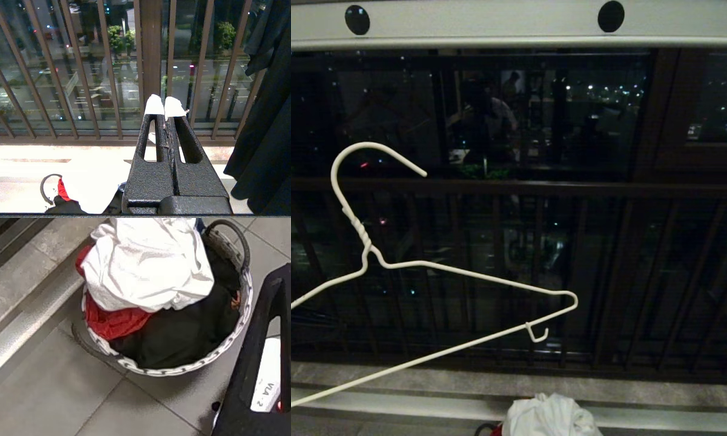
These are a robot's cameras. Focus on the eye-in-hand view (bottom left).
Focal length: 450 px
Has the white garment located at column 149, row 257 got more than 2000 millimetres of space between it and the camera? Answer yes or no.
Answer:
no
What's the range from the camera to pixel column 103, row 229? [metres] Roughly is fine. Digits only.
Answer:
0.98
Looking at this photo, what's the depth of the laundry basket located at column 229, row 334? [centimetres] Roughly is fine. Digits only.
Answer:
100
